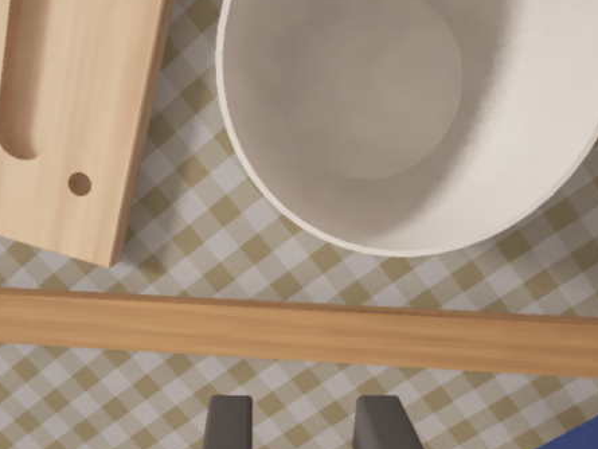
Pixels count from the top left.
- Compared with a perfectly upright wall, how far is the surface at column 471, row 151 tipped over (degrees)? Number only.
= 20
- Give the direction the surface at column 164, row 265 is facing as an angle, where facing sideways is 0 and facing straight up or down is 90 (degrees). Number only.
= 90
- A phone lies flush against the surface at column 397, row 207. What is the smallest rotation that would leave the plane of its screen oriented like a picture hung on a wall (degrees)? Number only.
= 15
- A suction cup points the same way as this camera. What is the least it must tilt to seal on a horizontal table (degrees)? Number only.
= 12
